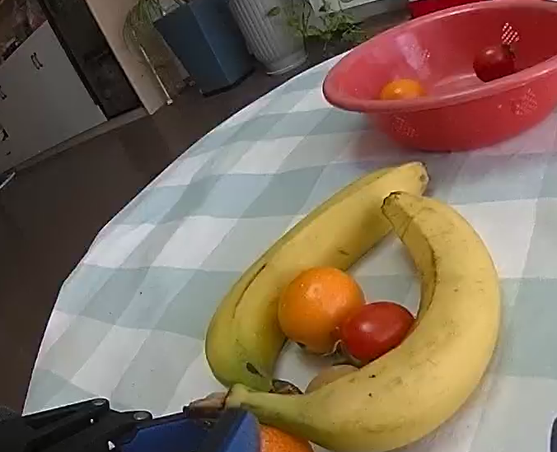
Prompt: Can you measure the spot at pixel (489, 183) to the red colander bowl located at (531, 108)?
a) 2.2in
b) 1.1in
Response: a

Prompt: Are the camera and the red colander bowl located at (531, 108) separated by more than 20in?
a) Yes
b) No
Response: b

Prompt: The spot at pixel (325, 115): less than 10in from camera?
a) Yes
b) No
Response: b

